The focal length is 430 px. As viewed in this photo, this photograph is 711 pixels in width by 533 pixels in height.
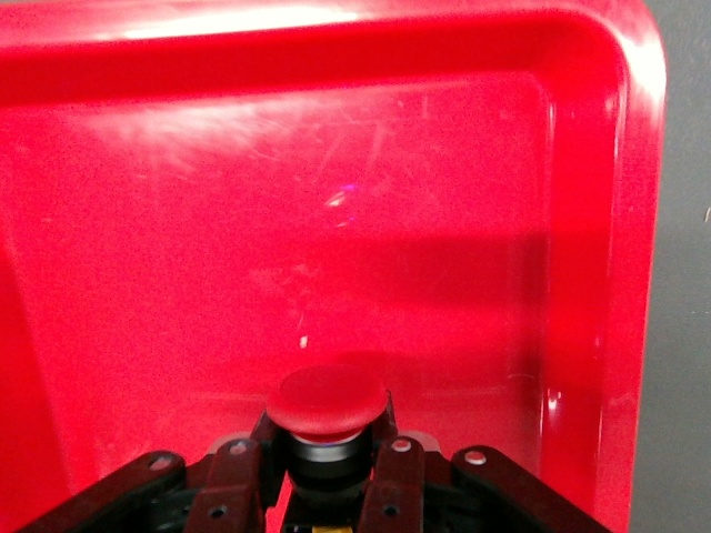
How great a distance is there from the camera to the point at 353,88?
0.16 metres

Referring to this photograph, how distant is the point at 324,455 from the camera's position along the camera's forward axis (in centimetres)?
12.7

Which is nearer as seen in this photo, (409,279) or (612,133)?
(612,133)

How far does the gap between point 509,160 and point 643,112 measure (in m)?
0.04

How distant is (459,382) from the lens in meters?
0.19

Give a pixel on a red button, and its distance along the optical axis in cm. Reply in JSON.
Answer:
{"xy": [329, 400], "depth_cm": 13.4}

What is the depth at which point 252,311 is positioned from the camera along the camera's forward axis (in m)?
0.18

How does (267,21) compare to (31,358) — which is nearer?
(267,21)

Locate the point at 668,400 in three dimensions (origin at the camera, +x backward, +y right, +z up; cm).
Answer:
(-18.9, 13.7, -5.7)

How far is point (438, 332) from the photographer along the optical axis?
0.18 meters

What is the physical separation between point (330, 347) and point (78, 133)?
5.08 inches

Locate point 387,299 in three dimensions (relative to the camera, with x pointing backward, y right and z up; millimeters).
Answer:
(-178, 12, -12)

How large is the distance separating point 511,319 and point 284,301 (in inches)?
3.72

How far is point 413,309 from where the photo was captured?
17.9 centimetres

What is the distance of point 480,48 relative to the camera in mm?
141

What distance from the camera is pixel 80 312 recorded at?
0.18m

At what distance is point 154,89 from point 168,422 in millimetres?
139
